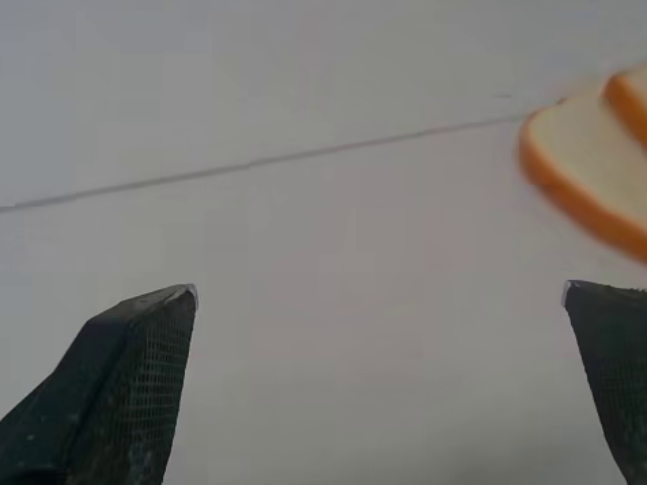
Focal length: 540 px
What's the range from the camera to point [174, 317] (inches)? 3.5 inches.
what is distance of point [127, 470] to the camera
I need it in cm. 6.9 centimeters.
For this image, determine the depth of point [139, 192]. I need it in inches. 8.2 inches.
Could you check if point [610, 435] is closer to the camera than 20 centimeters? Yes.
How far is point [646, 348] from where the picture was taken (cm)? 7.4 centimeters.
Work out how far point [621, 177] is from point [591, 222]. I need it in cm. 2.2 centimeters.
